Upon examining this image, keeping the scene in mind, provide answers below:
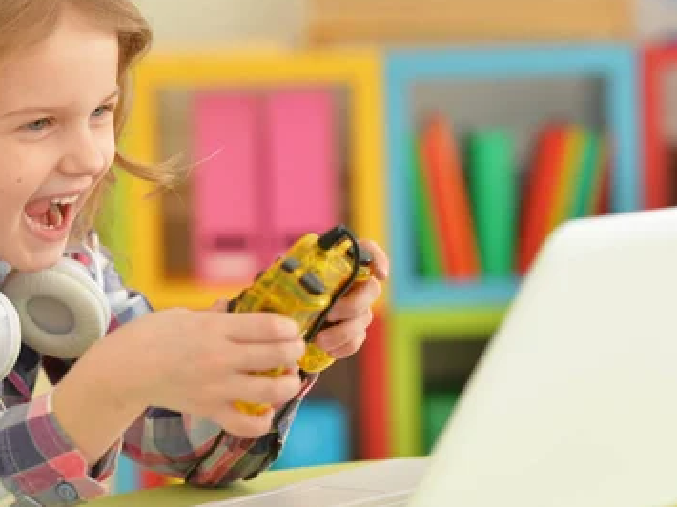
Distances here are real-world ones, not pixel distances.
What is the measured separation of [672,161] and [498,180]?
0.44m

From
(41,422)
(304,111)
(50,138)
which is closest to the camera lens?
(41,422)

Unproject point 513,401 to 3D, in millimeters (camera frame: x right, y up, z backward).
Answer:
(76, -64, -1337)

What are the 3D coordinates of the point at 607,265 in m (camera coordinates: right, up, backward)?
(0.11, -0.01, -1.28)

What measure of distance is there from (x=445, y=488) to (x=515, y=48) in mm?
3852

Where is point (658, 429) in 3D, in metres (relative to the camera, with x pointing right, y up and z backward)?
(0.17, -0.09, -1.60)

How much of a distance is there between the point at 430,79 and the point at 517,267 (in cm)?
72

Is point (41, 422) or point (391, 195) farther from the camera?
point (391, 195)

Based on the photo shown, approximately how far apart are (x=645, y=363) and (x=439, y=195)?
3.67 m

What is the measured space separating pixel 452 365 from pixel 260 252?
0.73 metres

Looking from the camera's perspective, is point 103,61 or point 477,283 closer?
point 103,61

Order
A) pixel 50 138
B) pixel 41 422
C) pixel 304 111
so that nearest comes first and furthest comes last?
pixel 41 422
pixel 50 138
pixel 304 111

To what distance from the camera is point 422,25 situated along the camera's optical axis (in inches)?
204

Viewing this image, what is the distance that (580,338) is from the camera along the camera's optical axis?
1.34 metres

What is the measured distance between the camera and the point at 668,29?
5764 millimetres

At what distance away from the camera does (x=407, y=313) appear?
510 centimetres

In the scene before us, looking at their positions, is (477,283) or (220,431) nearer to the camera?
(220,431)

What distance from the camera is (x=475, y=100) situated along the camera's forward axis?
588 cm

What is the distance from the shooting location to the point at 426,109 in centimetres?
592

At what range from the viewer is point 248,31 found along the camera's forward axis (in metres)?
5.76

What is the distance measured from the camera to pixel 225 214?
16.8 ft

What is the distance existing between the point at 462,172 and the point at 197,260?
1.58 ft

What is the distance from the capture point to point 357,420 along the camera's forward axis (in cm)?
574
